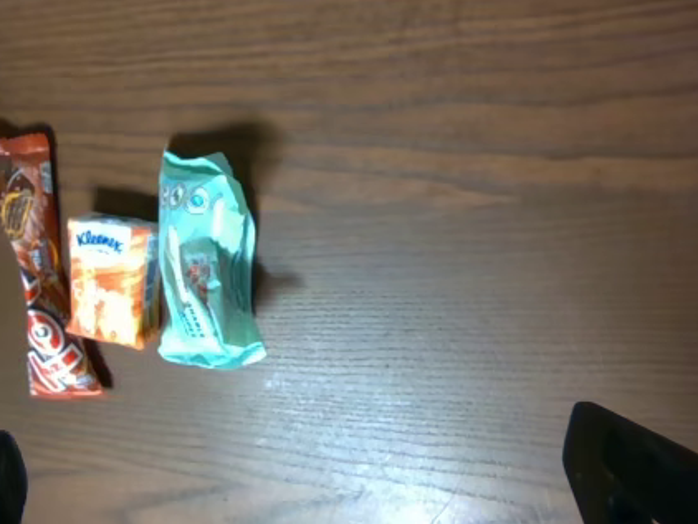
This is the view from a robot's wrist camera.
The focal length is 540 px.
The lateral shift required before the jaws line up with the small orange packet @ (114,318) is 3.7 inches left.
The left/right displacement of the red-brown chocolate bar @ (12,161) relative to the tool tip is 6.4 inches left.
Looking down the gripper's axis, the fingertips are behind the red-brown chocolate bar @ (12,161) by 9.7 inches.
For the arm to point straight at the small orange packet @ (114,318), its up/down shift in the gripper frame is 3.3 inches down.
